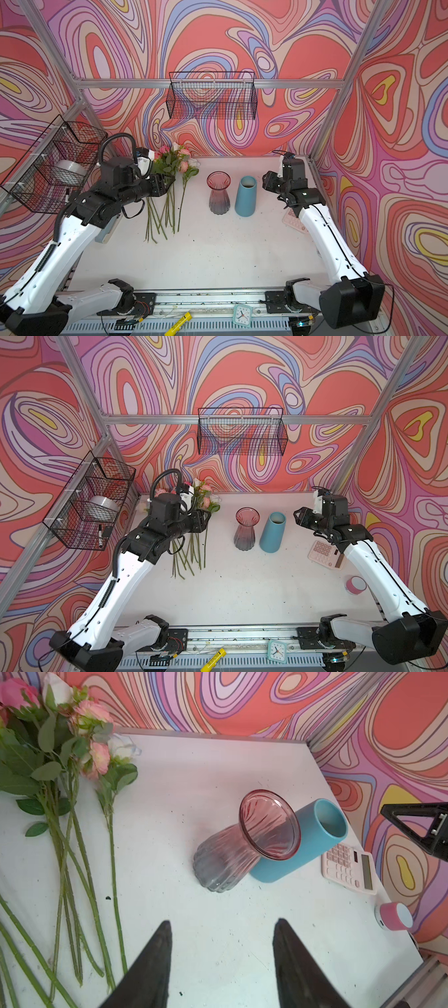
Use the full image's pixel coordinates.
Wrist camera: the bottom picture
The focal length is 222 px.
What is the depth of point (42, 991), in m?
0.29
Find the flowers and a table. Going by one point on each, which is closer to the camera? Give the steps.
Flowers: at (47, 771), depth ≈ 34.4 cm
Table: at (211, 767), depth ≈ 60.5 cm
Compare the depths: 34.4 < 60.5
Answer: flowers
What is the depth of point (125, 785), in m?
0.46
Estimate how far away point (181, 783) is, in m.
0.54
